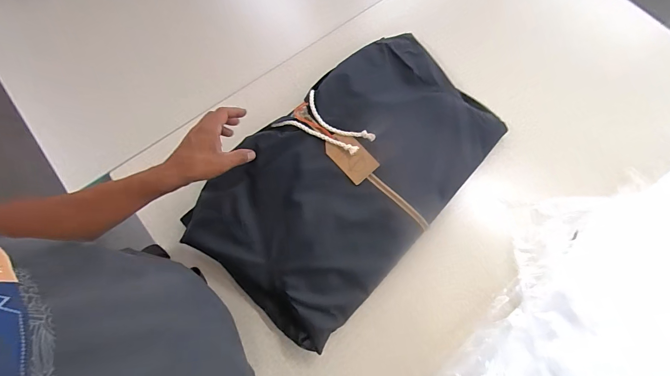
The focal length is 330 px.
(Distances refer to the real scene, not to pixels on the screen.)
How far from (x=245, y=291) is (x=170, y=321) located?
0.24 meters

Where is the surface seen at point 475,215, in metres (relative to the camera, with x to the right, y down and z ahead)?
(0.261, 0.052, 0.608)

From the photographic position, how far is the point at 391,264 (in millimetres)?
542

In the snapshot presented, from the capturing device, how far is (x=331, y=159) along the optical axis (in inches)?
23.56

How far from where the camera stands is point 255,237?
54.5cm

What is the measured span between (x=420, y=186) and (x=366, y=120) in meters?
0.16

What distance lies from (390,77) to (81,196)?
53.8 cm

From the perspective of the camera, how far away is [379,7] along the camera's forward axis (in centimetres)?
72.4

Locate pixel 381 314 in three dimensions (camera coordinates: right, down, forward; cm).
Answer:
(8.0, 21.7, 55.8)

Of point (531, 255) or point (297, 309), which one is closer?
point (297, 309)

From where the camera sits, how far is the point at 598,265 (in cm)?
56.0

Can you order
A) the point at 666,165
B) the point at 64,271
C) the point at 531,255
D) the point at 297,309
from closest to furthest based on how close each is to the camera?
1. the point at 64,271
2. the point at 297,309
3. the point at 531,255
4. the point at 666,165

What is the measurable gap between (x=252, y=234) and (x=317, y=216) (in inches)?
4.46

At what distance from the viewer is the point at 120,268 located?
33.2cm

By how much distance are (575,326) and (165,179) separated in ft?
2.16

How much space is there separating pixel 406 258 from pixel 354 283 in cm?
11.2

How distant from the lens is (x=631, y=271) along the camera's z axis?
21.60 inches

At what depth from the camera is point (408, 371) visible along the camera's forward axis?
1.721 ft

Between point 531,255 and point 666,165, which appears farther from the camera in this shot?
point 666,165

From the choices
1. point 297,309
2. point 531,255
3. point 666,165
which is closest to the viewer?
point 297,309

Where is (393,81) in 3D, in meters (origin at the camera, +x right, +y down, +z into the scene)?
(0.115, -0.211, 0.646)

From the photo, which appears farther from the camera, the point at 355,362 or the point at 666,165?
the point at 666,165

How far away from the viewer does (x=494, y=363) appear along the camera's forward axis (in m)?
0.51
